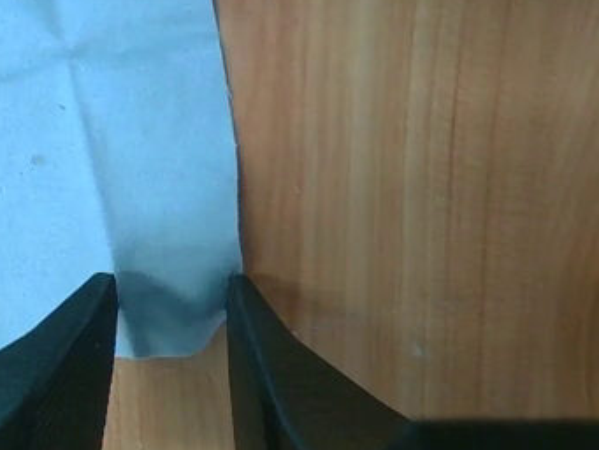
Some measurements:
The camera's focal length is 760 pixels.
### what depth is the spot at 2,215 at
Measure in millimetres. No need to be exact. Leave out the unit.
150

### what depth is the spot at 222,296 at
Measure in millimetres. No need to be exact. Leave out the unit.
153

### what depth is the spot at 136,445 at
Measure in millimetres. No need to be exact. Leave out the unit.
161

